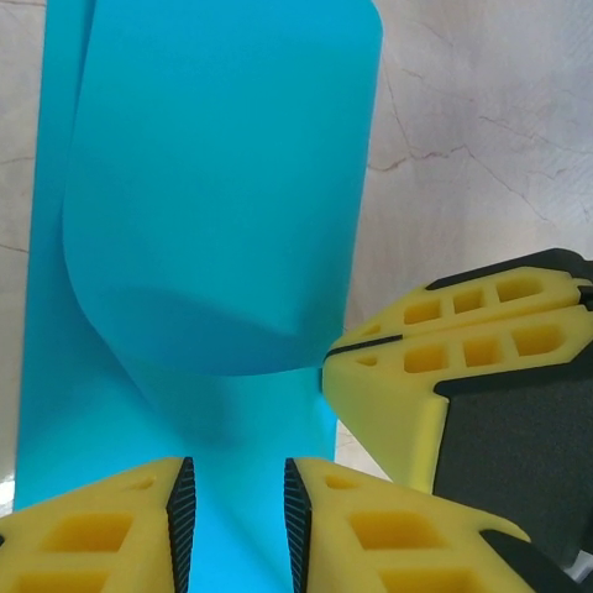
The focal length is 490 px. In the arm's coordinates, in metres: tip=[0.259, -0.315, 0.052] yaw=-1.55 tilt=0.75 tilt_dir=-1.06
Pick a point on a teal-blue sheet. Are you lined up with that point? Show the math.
Teal-blue sheet: pixel (205, 124)
Going straight down, the gripper lands at: (150, 428)
Offset right in the picture: about 0.016 m
Offset up in the picture: about 0.073 m
Picture right, in the arm's axes = (cos(yaw), sin(yaw)) = (cos(-1.55), sin(-1.55)) = (0.021, -1.000)
Picture up, in the arm's axes = (-sin(yaw), cos(yaw)) = (1.000, 0.021)
Move = offset right * picture right + offset up * picture up = 0.016 * (0.021, -1.000) + 0.073 * (1.000, 0.021) = (0.073, -0.014) m
Target = tip + move = (0.259, -0.315) + (0.073, -0.014) = (0.332, -0.329) m
Length of the move = sqrt(0.073^2 + (-0.014)^2) = 0.074 m
Lined up (within 0.02 m)? 0.074 >= 0.02, so no
